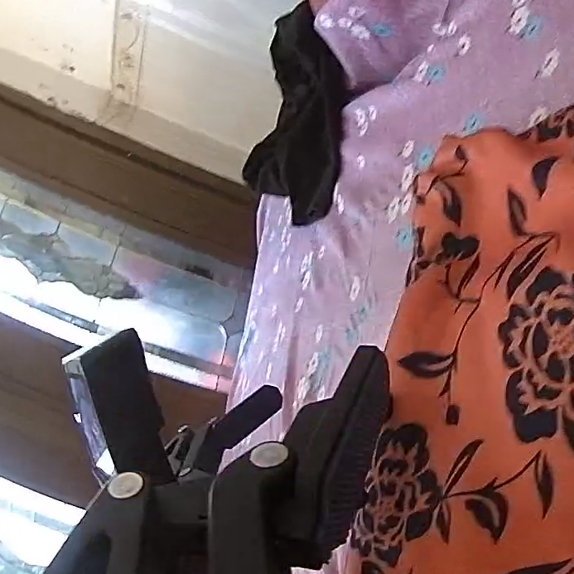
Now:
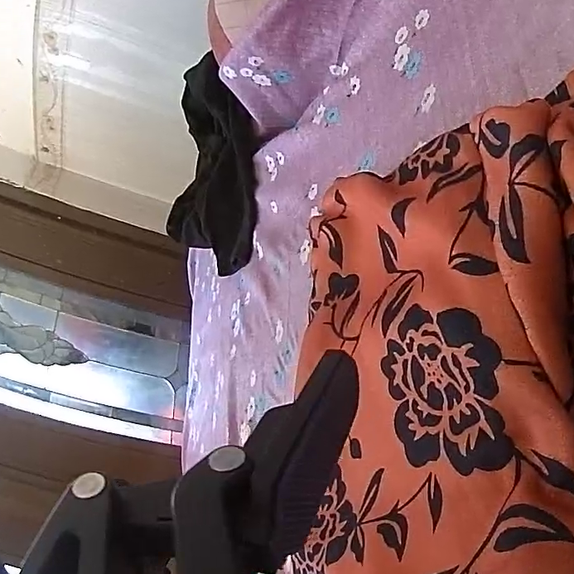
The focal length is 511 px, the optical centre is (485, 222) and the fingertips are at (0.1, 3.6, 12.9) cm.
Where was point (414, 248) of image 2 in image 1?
[553, 209]
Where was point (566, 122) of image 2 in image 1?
out of view
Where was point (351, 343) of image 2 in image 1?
[470, 305]
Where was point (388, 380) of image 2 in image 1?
[502, 347]
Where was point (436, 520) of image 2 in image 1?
[547, 505]
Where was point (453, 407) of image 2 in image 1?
out of view
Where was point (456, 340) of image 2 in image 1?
out of view
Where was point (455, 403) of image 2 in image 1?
out of view
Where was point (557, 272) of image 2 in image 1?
out of view
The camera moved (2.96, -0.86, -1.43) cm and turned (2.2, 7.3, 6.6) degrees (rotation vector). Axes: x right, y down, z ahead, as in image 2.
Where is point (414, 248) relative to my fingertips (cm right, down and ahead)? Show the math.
Match in image 1: (553, 209)
Lens distortion: small
Without the rotation = (553, 209) rotated by (-2.2, -7.3, -6.6) degrees = (487, 225)
Shift in x = 487 - 414 = 73 px
Pixels from centre = 487 - 485 = 2 px
Depth = (focal length × move right - pixels from centre × move ahead) / shift = (511 × 2.96 - 2 × (-1.43)) / 73 = (1512.56 - (-2.86)) / 73 = 1515.42 / 73 = 20.8 cm
Right of the camera = (x - centre x) × depth / focal length = (414 - 485) × 20.8 / 511 = -2.9 cm
Down from the camera = (y - centre y) × depth / focal length = (248 - 222) × 20.8 / 511 = 1.1 cm
From the fingertips = (right, down, depth) - fingertips = (-2.9, 1.1, 20.8) - (0.1, 3.6, 12.9) = (-3.0, -2.5, 7.9) cm
Between the fingers? no
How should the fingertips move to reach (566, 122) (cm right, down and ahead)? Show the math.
Match in image 1: out of view, so can't triangulate
Depth ≈ 18.0 cm
Right of the camera = (x - centre x) × depth / focal length = (566 - 485) × 18.0 / 511 = 2.9 cm
Down from the camera = (y - centre y) × depth / focal length = (122 - 222) × 18.0 / 511 = -3.5 cm
From the fingertips = (right, down, depth) - fingertips = (2.9, -3.5, 18.0) - (0.1, 3.6, 12.9) = (2.8, -7.1, 5.1) cm
Between the fingers? no
